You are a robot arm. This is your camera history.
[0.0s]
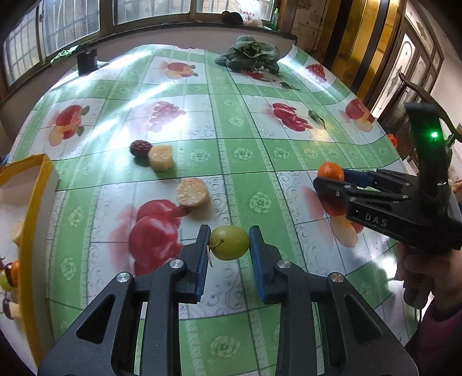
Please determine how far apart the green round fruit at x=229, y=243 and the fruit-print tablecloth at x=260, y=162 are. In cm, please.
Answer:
approximately 12.6cm
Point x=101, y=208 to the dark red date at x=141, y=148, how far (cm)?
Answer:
approximately 7.9cm
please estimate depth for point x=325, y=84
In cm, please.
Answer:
approximately 36.4cm
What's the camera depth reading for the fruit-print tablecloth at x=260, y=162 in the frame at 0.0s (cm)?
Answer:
approximately 20.8cm
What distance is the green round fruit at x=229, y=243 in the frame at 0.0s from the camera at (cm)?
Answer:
approximately 10.6cm
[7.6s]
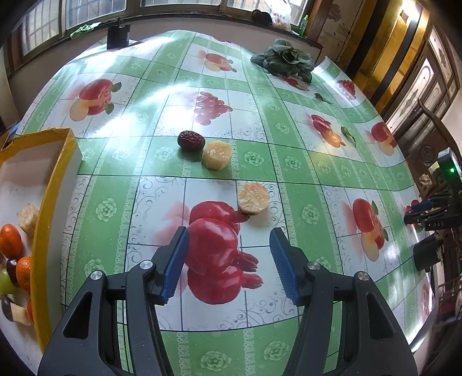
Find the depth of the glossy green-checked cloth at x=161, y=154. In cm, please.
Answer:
approximately 17.8cm
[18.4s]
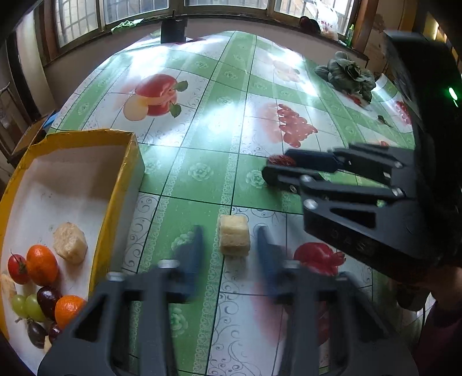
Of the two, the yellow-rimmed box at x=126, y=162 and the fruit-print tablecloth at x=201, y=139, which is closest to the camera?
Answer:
the yellow-rimmed box
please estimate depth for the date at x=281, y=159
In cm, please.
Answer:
approximately 15.5cm
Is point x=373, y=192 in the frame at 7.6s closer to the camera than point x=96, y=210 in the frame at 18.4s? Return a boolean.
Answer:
false
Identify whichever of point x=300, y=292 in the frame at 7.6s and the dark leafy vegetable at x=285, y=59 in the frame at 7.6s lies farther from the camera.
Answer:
the dark leafy vegetable at x=285, y=59 in the frame at 7.6s
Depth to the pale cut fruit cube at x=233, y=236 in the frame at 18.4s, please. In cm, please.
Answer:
approximately 10.6cm
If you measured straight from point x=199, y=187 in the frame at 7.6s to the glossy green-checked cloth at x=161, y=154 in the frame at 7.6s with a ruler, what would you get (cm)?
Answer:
approximately 5.9cm
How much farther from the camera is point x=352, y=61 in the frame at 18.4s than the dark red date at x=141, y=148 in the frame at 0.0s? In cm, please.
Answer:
11.6cm
